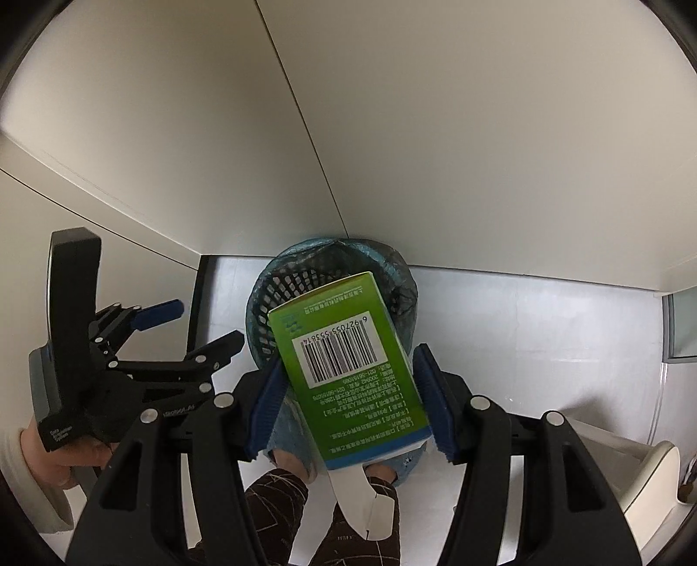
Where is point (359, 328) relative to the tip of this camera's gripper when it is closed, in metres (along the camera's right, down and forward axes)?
(0.001, -0.020, -0.027)

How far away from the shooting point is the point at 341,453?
0.091m

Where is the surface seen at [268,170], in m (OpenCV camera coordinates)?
(-0.094, -0.124, 0.265)

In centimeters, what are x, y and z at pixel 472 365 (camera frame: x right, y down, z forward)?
(29.5, 20.4, 60.3)

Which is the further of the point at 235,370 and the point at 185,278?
the point at 235,370

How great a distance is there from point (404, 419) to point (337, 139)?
0.215m

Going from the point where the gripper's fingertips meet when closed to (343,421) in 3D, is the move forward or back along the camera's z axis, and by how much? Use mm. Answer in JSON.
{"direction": "back", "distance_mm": 35}

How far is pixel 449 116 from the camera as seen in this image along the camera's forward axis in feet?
0.534

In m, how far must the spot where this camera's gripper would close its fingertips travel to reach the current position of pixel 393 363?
0.034

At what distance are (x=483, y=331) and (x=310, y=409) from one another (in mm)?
622

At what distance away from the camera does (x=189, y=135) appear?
195 millimetres

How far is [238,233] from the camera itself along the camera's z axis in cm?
47.4

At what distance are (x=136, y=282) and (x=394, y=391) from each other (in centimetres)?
57.9

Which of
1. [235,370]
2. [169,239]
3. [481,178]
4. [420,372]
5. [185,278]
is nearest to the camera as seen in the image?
[420,372]

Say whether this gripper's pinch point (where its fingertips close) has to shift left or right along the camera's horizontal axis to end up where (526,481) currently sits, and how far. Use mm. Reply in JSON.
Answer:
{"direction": "right", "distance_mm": 51}

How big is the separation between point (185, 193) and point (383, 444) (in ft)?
1.272

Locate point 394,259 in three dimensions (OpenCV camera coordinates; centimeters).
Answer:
(6.2, -3.9, 41.5)

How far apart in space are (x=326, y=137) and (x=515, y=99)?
0.156 metres

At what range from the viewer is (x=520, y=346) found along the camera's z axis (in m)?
0.592

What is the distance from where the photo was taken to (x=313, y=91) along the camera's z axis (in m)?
0.154

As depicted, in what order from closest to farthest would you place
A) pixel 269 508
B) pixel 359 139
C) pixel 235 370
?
pixel 359 139 < pixel 269 508 < pixel 235 370

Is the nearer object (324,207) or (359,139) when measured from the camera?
(359,139)

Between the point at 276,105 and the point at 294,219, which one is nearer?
the point at 276,105

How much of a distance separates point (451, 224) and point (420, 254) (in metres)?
0.148

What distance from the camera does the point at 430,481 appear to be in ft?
1.814

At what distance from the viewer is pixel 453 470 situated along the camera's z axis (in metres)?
0.552

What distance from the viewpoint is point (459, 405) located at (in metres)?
0.074
